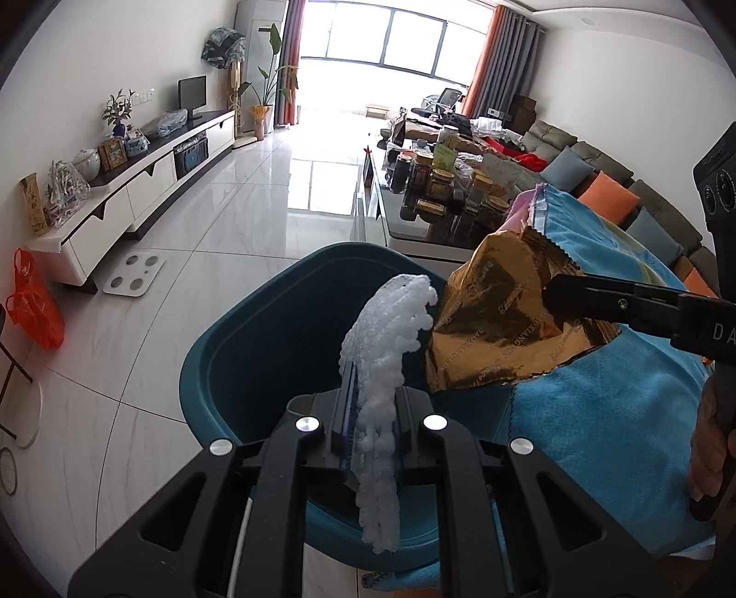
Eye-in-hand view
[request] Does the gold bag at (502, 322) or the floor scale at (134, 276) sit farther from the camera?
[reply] Between the gold bag at (502, 322) and the floor scale at (134, 276), the greater distance from the camera belongs to the floor scale.
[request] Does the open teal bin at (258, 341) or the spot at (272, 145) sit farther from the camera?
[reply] Between the open teal bin at (258, 341) and the spot at (272, 145), the greater distance from the camera belongs to the spot at (272, 145).
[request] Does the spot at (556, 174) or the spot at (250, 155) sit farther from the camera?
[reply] Between the spot at (556, 174) and the spot at (250, 155), the greater distance from the camera belongs to the spot at (250, 155).
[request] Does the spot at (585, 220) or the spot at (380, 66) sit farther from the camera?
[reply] Between the spot at (585, 220) and the spot at (380, 66), the greater distance from the camera belongs to the spot at (380, 66).
